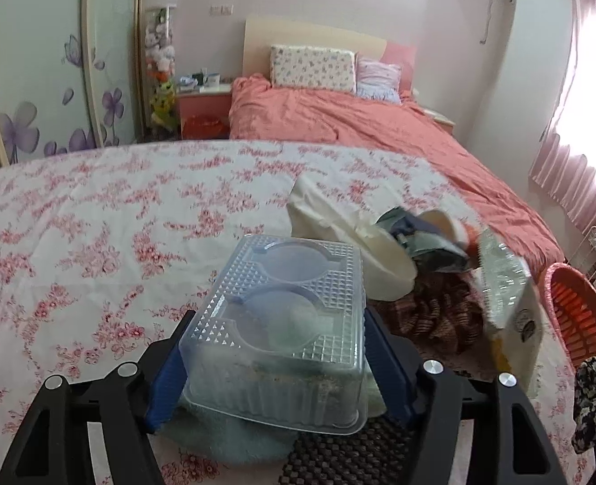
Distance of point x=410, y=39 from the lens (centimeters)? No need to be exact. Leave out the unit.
189
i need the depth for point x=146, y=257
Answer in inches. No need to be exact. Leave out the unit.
8
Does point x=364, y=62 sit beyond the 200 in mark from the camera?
No
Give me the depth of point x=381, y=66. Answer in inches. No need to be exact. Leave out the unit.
76
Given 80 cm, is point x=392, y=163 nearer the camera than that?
Yes
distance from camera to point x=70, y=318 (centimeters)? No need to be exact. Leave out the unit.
15
